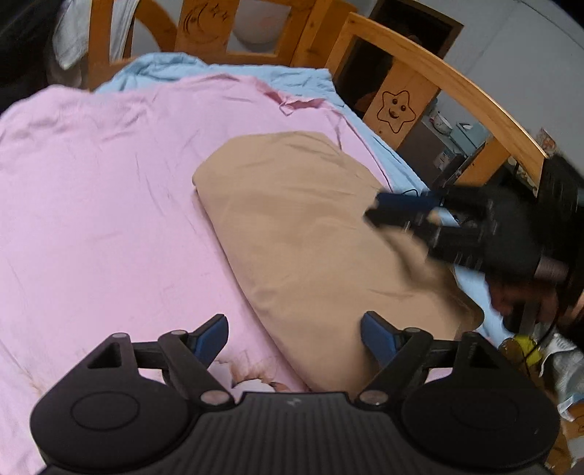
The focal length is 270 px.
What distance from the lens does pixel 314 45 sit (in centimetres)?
53.8

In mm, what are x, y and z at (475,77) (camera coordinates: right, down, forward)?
(1568, -1530, 1624)

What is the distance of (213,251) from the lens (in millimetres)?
255

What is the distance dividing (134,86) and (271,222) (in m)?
0.43

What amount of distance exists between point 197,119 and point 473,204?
1.219ft

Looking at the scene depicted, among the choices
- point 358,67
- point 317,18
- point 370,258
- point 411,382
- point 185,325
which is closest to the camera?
point 411,382

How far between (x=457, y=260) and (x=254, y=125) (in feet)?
1.16

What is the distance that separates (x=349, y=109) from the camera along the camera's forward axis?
22.48 inches

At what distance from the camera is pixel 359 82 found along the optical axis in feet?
7.96

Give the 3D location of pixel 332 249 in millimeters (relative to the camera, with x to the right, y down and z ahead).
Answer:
(25, -3, 183)

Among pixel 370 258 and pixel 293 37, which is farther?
pixel 293 37

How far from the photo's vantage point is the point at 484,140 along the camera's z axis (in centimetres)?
140.3

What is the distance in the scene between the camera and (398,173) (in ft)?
1.54

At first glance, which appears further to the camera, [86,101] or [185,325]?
[86,101]

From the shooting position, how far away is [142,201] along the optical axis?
259 millimetres

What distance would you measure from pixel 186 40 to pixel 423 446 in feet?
2.14

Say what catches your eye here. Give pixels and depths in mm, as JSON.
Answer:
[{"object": "wooden bed rail", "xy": [438, 84], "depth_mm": 412}, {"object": "tan garment", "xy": [306, 227], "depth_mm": 192}, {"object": "pink sheet", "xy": [109, 190], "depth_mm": 248}]

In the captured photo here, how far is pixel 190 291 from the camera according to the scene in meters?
0.23
